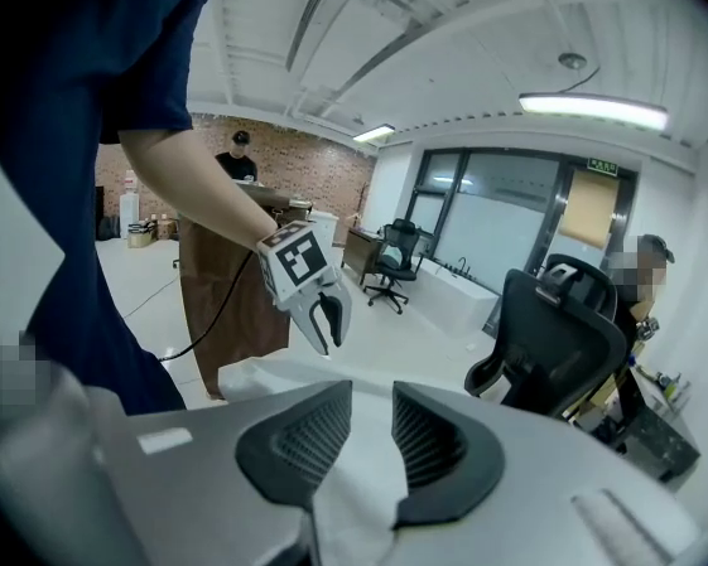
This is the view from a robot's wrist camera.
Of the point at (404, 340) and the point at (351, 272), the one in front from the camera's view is the point at (404, 340).
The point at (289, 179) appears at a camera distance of 3.7 meters.
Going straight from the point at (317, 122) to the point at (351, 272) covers 3.1 meters.
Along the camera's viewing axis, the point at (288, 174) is 3.6 meters out.
